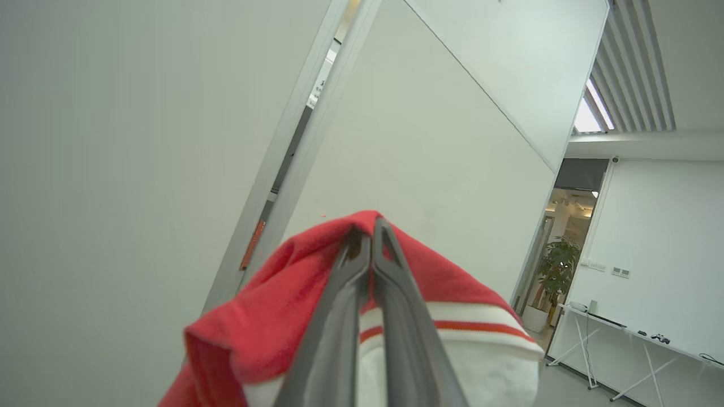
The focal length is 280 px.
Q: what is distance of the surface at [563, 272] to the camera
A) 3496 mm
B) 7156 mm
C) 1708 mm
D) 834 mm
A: A
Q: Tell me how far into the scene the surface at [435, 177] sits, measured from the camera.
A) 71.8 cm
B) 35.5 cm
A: A
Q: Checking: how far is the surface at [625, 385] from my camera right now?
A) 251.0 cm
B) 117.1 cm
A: A
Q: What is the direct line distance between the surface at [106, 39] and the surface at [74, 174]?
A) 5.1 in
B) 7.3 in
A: B
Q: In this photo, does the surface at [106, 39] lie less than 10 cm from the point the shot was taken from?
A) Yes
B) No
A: B
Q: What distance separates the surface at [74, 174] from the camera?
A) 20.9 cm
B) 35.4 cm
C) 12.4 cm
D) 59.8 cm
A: B
